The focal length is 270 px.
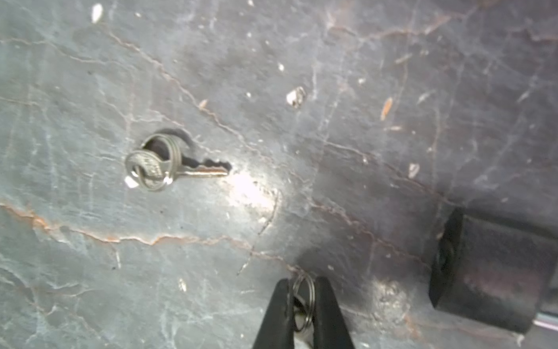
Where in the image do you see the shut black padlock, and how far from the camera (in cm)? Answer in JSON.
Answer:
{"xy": [494, 272], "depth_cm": 7.6}

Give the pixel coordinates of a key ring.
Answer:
[299, 318]

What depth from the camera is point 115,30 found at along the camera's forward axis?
101mm

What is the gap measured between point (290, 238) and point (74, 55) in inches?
4.18

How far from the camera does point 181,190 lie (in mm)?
111

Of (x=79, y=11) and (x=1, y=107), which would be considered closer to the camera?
(x=79, y=11)

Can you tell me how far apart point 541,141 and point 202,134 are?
114 mm

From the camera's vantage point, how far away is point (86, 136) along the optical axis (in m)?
0.116

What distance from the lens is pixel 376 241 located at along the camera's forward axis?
96 mm

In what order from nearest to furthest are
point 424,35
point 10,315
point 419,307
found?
point 424,35
point 419,307
point 10,315

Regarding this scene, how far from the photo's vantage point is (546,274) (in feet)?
0.240

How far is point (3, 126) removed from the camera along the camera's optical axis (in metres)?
0.125

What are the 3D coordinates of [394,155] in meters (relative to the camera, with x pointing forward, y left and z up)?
(0.087, -0.039, 0.006)

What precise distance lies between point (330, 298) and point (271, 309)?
0.059 ft

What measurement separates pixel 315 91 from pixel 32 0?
11.4 centimetres

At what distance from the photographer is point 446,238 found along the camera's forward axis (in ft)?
0.280

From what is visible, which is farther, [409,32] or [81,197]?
[81,197]

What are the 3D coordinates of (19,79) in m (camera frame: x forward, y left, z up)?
(0.117, 0.105, 0.037)

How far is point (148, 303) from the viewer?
0.129 metres
